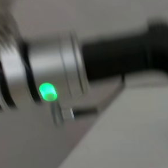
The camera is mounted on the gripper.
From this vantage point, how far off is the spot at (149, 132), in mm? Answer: About 648 mm
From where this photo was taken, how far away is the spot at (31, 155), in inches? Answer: About 53.1 in
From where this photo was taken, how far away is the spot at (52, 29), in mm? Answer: About 827 mm
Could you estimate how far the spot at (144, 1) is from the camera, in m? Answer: About 0.557 m
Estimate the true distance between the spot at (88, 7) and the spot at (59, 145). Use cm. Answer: About 81.9 cm
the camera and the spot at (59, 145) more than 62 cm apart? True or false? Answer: True
